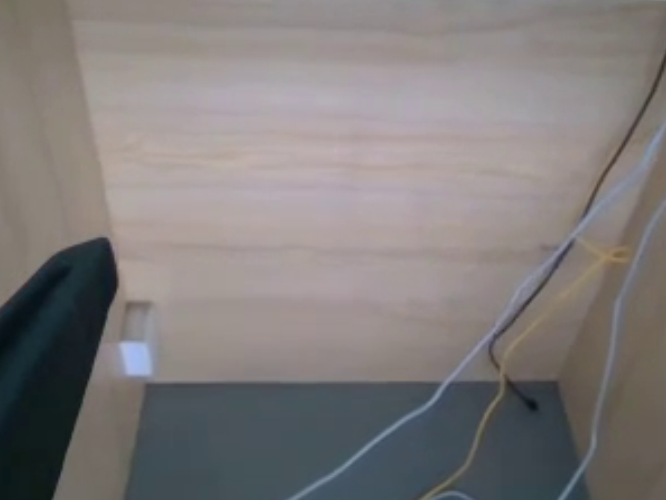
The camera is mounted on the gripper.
Operator: Looking at this photo, what's the depth of the spot at pixel (649, 397) (cm)? Answer in JSON.
Robot: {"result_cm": 109}
Operator: Estimate how far the spot at pixel (584, 483) lies from the spot at pixel (624, 106) in the physical scene. Measure in cm. Answer in JSON.
Robot: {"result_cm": 65}
Operator: Which is closer to the camera if you compare the spot at pixel (624, 106) and the spot at pixel (584, 483)? Answer in JSON.
Robot: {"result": "spot at pixel (624, 106)"}
Operator: Which one's further back, the spot at pixel (384, 294) or the spot at pixel (317, 48)? Answer in JSON.
Robot: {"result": "spot at pixel (384, 294)"}
Operator: What's the straight distance from the spot at pixel (384, 294) over to the spot at pixel (317, 48) (cm)? Answer in JSON.
Robot: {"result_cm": 46}
